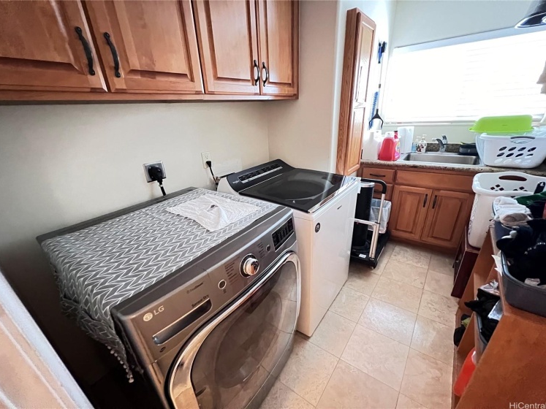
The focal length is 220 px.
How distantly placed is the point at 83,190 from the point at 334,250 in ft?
4.36

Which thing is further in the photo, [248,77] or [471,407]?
[248,77]

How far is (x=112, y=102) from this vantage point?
0.97m

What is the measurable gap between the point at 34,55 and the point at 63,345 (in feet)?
3.91

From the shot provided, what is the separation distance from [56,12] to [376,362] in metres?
1.95

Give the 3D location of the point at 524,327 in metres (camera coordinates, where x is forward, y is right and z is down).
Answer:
(0.68, 0.72, 0.36)

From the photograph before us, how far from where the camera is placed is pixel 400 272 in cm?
194

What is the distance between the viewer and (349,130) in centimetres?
164

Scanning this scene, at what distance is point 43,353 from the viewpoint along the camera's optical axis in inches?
14.0

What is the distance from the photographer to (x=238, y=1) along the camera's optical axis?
1004 millimetres

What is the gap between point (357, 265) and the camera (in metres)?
2.03

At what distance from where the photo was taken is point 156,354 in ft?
1.73

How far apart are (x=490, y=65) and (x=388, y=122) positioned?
2.86 feet

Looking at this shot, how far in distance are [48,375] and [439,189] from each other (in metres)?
2.38

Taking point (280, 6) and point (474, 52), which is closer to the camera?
point (280, 6)

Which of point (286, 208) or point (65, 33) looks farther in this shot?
point (286, 208)

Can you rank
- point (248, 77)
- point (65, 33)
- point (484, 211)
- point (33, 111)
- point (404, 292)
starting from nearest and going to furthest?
point (65, 33) < point (33, 111) < point (248, 77) < point (484, 211) < point (404, 292)

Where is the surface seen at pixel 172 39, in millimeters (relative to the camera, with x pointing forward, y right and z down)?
(818, -377, -612)

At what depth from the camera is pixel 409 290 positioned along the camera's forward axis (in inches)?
69.5

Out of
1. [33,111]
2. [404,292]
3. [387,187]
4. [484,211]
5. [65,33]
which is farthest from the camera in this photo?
[387,187]

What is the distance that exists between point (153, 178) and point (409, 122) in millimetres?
2614

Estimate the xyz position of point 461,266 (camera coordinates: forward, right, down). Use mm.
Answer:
(1604, 1287, 428)

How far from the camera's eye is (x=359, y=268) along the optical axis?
2001 mm
